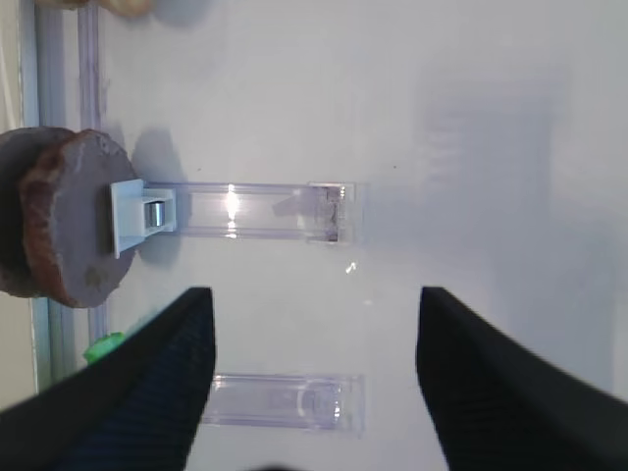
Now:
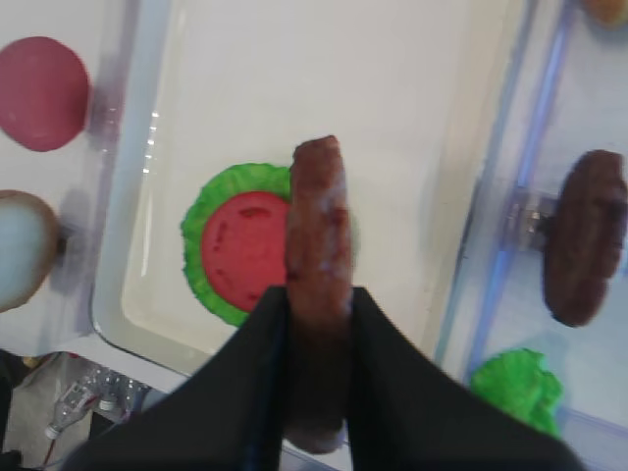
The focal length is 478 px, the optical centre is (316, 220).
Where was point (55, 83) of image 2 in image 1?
out of view
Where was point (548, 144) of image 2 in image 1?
[100, 128]
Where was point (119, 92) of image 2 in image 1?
out of view
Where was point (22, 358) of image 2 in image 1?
out of view
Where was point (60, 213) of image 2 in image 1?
out of view
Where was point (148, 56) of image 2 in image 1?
out of view
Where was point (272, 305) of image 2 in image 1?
on the gripper
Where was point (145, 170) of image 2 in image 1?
out of view
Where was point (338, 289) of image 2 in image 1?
moved
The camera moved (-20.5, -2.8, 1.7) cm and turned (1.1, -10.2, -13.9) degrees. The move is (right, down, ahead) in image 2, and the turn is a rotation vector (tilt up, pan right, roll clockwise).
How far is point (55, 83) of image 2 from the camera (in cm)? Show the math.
Match in image 1: out of view, so can't triangulate
Estimated depth ≈ 33.9 cm
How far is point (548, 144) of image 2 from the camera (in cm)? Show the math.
Match in image 1: (100, 128)
Lens distortion: small
Corrected for the turn = (100, 128) rotated by (-1.1, 10.2, 13.9) degrees = (221, 106)
Parallax in x = 221 - 548 = -327 px
Pixels from centre = 221 - 316 = -95 px
Depth = (focal length · move right - pixels from centre · move ahead) / parallax = (478 · (-20.5) - (-95) · 1.7) / (-327) = (-9799 - (-161.5)) / (-327) = -9637.5 / (-327) = 29.5 cm
